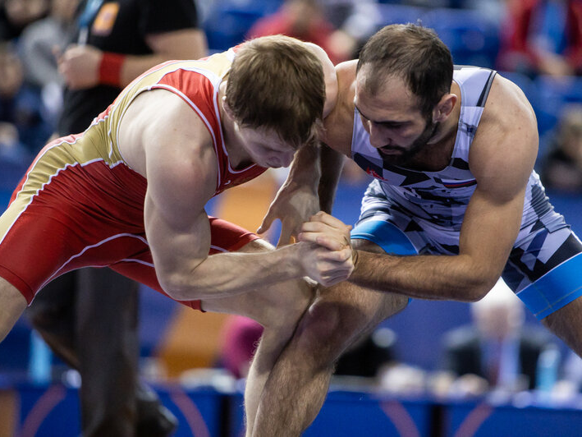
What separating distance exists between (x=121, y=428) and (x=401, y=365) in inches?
177

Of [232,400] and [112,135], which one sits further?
[232,400]

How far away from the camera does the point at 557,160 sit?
47.0 ft

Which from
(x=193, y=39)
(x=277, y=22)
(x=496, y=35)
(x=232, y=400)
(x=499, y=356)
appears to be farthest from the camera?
(x=496, y=35)

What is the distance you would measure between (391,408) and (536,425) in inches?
33.5

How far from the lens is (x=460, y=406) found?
370 inches

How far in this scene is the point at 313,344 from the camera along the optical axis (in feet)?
21.6

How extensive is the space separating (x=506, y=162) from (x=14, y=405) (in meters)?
4.68

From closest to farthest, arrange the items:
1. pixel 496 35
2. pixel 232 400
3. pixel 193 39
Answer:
pixel 193 39 < pixel 232 400 < pixel 496 35

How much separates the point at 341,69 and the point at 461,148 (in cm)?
64

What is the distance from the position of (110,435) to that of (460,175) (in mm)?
2652

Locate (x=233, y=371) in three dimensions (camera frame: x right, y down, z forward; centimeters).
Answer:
(-39, 103, 1129)

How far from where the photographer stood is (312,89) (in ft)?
17.6

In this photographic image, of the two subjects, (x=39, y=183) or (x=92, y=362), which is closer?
(x=39, y=183)

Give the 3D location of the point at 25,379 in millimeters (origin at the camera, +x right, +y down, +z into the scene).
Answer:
(-1605, 971, 10164)

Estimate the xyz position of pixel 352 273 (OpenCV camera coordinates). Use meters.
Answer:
(0.23, 0.20, 6.25)

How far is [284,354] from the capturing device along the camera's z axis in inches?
262

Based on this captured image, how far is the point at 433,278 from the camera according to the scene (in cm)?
622

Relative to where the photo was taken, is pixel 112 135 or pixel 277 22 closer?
pixel 112 135

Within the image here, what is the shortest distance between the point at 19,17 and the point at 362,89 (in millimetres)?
9724

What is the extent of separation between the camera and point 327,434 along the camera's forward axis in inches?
377

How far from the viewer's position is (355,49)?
596 inches

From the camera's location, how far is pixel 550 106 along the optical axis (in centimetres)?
1663
